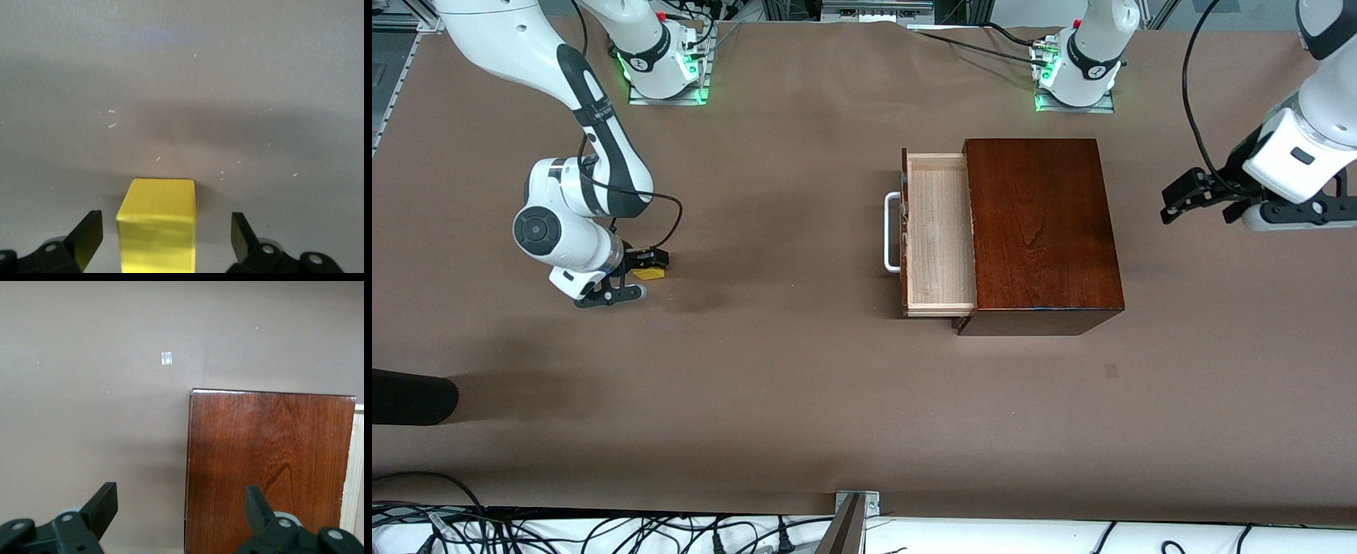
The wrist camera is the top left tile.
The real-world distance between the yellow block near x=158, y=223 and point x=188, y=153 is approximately 0.057 metres.
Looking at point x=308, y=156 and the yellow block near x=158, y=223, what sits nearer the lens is the yellow block near x=158, y=223.
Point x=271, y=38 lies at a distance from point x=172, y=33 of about 0.065 metres.
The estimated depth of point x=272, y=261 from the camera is 0.096 metres.
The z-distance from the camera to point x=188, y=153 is 0.172 metres.
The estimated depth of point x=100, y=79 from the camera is 0.155 metres.
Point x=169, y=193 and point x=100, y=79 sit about 0.096 metres from each other.
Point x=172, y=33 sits 0.146 metres from the camera.
